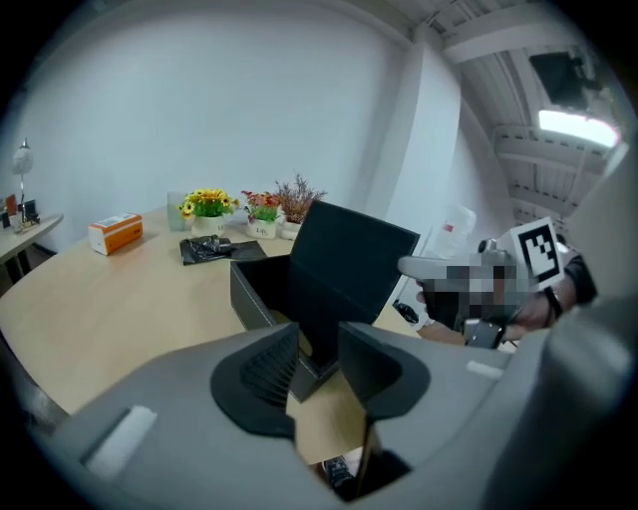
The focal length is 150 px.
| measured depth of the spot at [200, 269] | 31.1 cm |
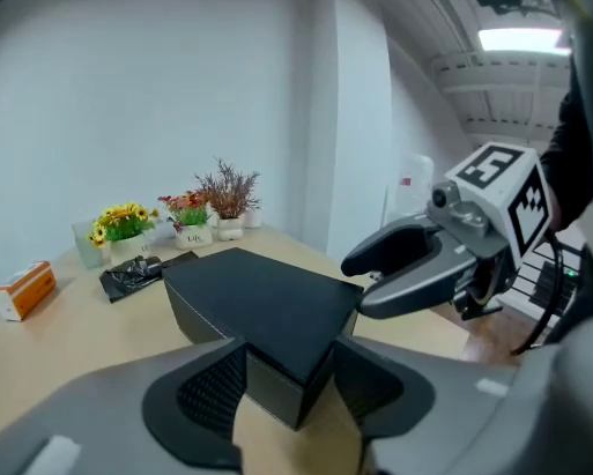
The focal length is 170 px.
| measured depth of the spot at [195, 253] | 48.7 cm |
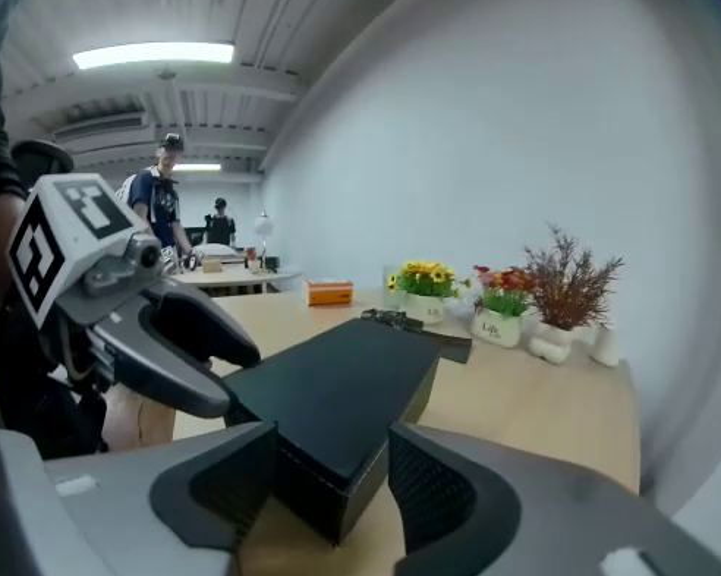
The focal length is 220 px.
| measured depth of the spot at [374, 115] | 135.2 cm |
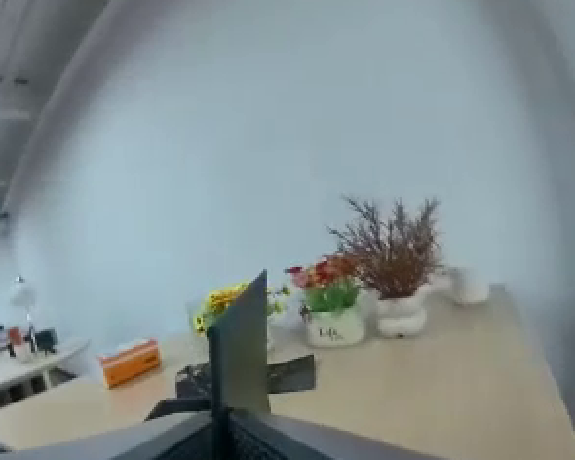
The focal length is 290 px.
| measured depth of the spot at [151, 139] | 136.2 cm |
